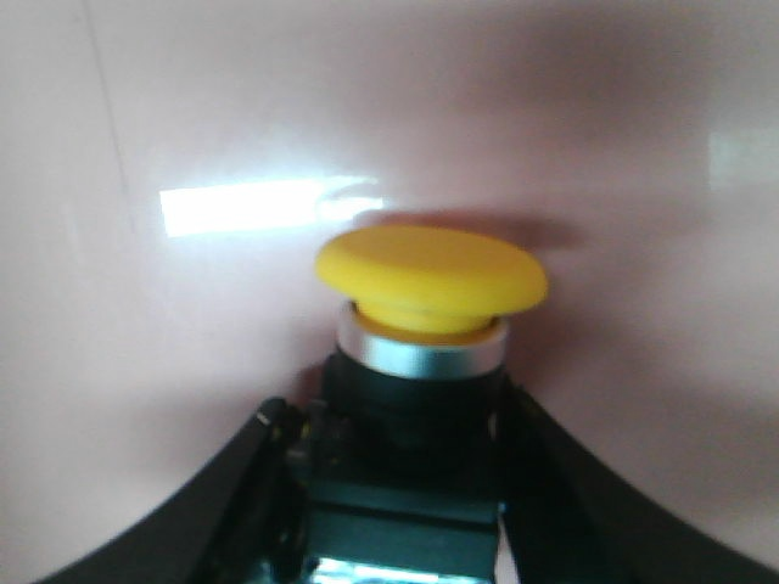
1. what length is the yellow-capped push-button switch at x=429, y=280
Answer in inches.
1.5 in.
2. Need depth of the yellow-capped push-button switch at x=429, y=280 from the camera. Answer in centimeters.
Roughly 8.9 cm.
